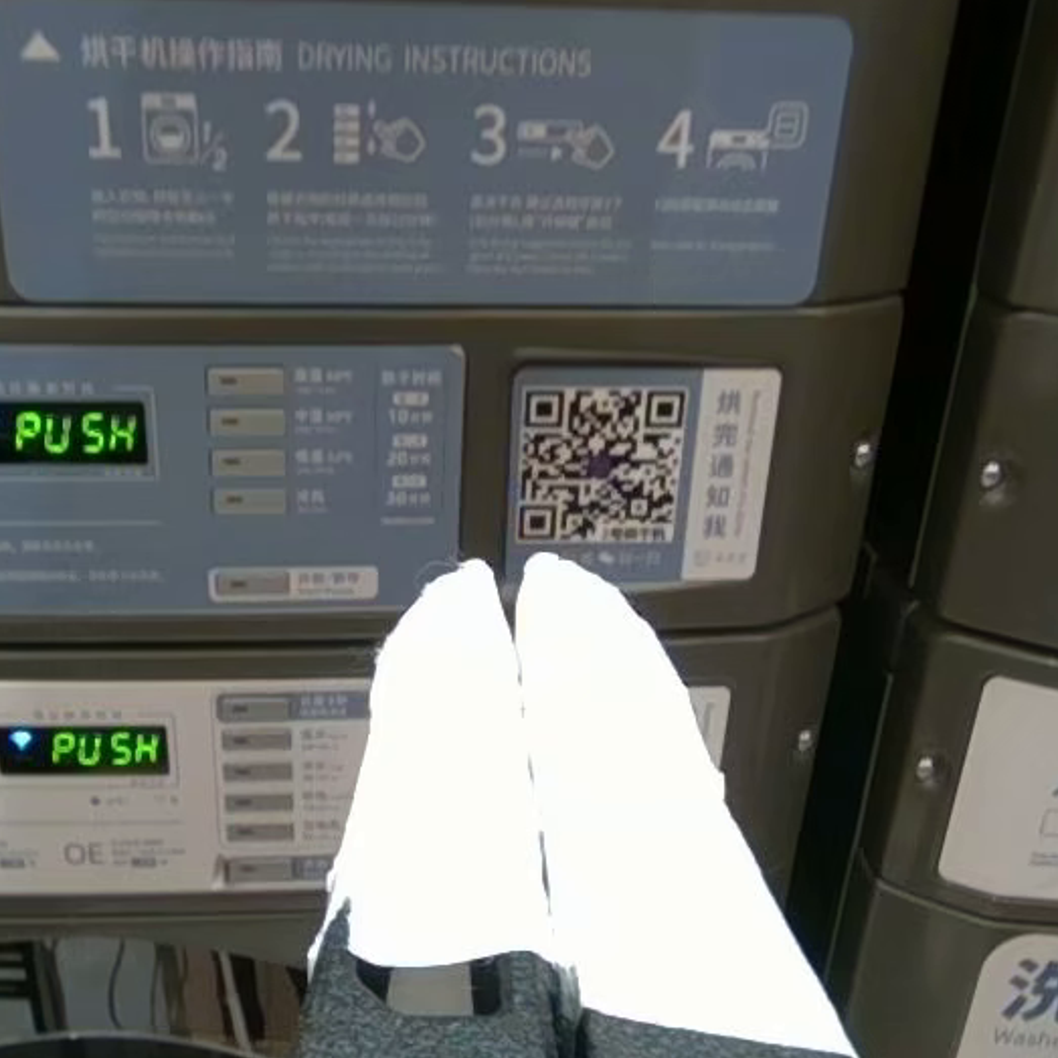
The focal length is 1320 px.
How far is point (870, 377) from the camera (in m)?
0.507
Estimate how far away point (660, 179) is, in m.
0.450
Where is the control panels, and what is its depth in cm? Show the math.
Pixel: (73, 464)
Edge pixels: (63, 611), (64, 346)
Span in the image = √((64 - 63)² + (611 - 346)²) = 265 px
Actual span ≈ 10.1 cm
Depth = focal length · actual span / span in the image = 1320 · 10.1 / 265 = 50.3 cm
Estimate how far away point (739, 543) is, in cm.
51.8
